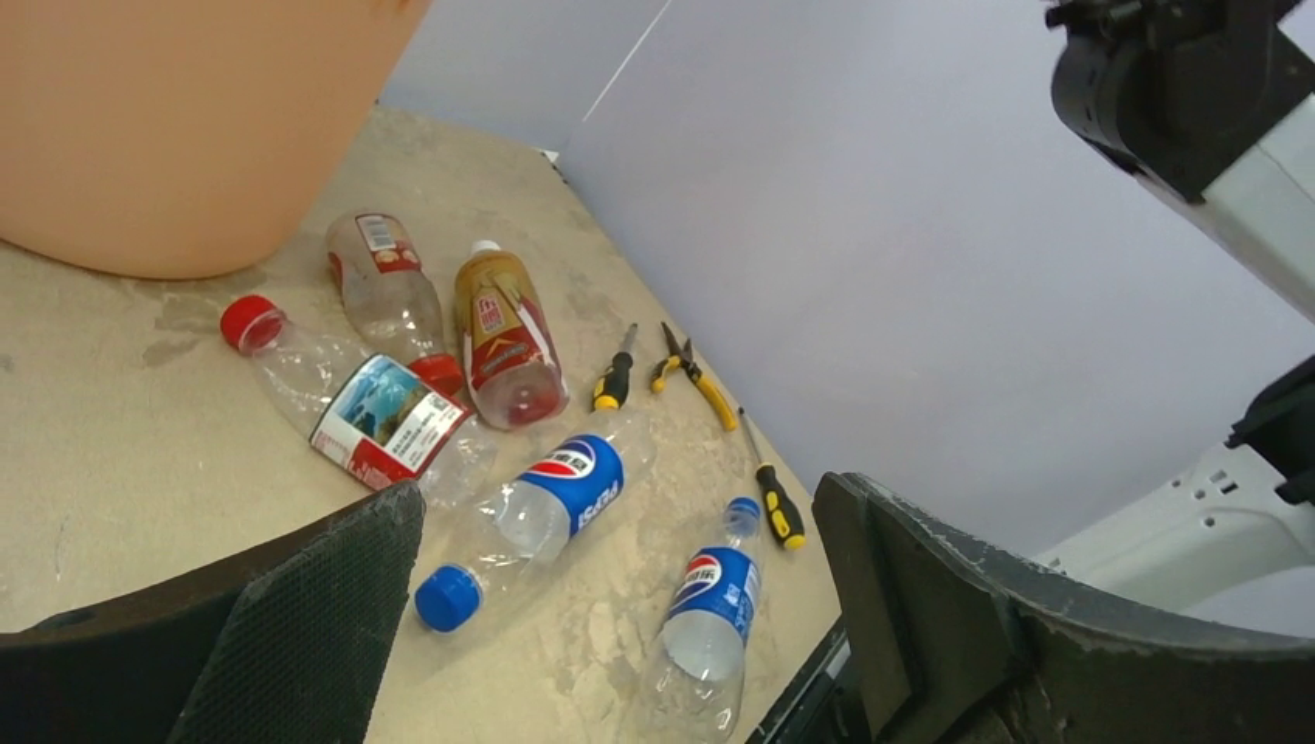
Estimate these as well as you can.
**Question:** If both were equally far from the lens, would the cap located at (450, 597) block more of the view behind it than the Pepsi bottle located at (523, 523)? Return JSON.
**Answer:** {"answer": "no"}

**Question:** Placing a thin print of this photo face down on a lightbox and looking down through the paper, which side would the cap located at (450, 597) appear on: right or left? Return JSON.
**Answer:** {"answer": "right"}

**Question:** Which would need a smaller patch of clear table to be put down, the Pepsi bottle located at (523, 523) or the cap located at (450, 597)? Return JSON.
**Answer:** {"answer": "the cap"}

